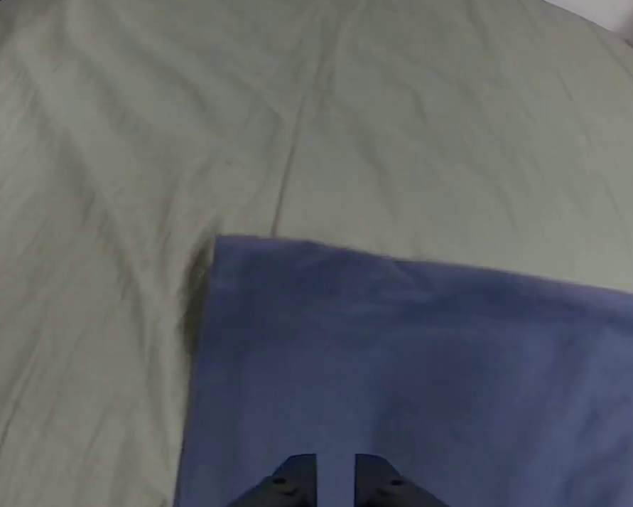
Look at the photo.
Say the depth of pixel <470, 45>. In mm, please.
Roughly 422 millimetres.

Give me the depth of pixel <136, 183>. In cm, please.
Roughly 22.6 centimetres.

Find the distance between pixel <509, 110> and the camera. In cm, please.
Roughly 33.8 centimetres.

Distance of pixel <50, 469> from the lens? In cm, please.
Roughly 13.1 centimetres.

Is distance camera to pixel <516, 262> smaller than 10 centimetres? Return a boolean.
False

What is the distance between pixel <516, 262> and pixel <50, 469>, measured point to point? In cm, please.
Roughly 26.9 centimetres.

